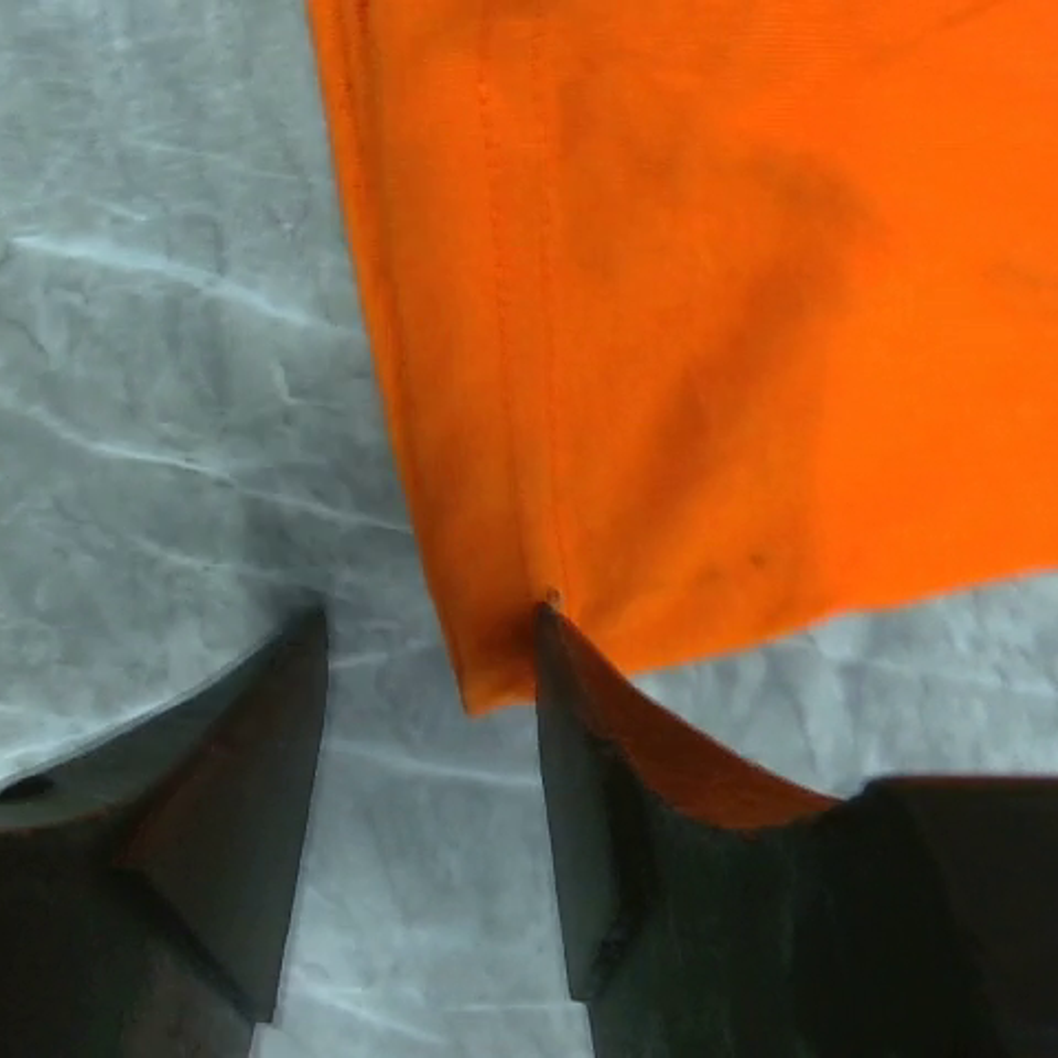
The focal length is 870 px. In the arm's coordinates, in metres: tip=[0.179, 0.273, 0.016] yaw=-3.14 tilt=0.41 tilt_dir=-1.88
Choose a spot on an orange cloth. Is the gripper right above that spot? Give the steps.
Orange cloth: pixel (757, 292)
Spot straight below the gripper: (425, 618)
Gap right in the image: about 0.050 m
Gap up in the image: about 0.057 m
Image right, in the arm's axes = (cos(yaw), sin(yaw)) = (cos(-3.14), sin(-3.14)) = (-1.000, -0.002)
Image up, in the arm's axes = (-sin(yaw), cos(yaw)) = (0.002, -1.000)
Move = gap right * image right + gap up * image up = 0.050 * (-1.000, -0.002) + 0.057 * (0.002, -1.000) = (-0.050, -0.057) m
New position = tip + move = (0.179, 0.273) + (-0.050, -0.057) = (0.129, 0.216) m
Distance to move = sqrt((-0.050)^2 + (-0.057)^2) = 0.076 m
Lined up (within 0.02 m)? 0.076 >= 0.02, so no
